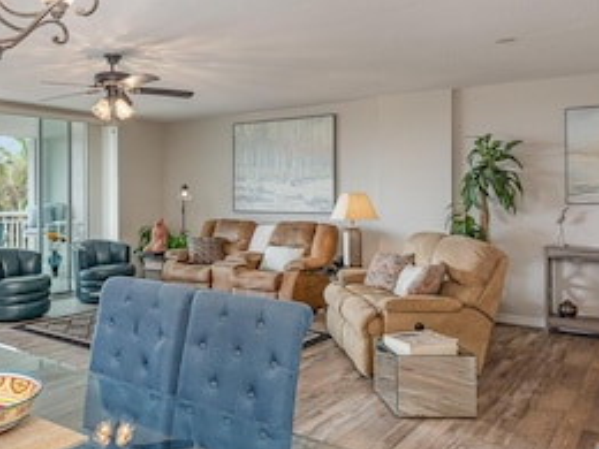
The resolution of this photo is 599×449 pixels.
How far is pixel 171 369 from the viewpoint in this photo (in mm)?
2125

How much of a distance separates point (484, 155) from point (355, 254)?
1.64 metres

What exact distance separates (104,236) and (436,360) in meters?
5.20

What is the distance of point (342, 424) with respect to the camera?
3.50 m

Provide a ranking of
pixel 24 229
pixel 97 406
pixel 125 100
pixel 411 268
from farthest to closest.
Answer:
pixel 24 229, pixel 411 268, pixel 125 100, pixel 97 406

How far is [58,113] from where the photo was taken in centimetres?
654

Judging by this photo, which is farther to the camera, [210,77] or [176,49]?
[210,77]

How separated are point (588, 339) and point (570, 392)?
1.67 m

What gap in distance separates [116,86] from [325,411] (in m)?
2.53

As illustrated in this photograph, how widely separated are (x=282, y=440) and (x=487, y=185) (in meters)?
4.73

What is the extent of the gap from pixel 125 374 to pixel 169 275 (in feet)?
14.9

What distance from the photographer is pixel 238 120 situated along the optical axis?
7.66 metres

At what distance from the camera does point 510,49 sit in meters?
4.68

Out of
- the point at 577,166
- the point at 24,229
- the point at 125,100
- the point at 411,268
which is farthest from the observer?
the point at 24,229

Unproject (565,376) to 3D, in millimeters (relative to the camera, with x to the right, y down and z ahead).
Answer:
(1795, 1056, 4688)

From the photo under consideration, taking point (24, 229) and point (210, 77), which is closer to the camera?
point (210, 77)

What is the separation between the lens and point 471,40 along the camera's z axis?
434 cm

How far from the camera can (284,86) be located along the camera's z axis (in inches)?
231

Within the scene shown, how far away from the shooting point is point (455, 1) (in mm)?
3427

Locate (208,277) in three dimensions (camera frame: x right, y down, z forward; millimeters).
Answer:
(-1082, 584, 6508)

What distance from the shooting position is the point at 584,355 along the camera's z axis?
5271 mm

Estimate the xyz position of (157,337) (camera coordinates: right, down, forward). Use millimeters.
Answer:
(-557, 427, 2179)
